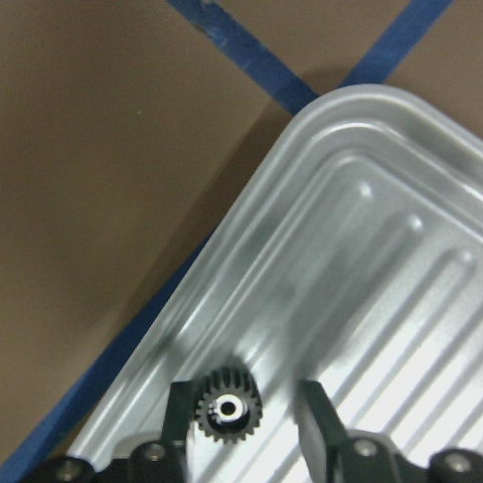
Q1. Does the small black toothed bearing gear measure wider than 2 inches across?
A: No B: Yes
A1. A

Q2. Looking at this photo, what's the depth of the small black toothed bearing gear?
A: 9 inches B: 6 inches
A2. B

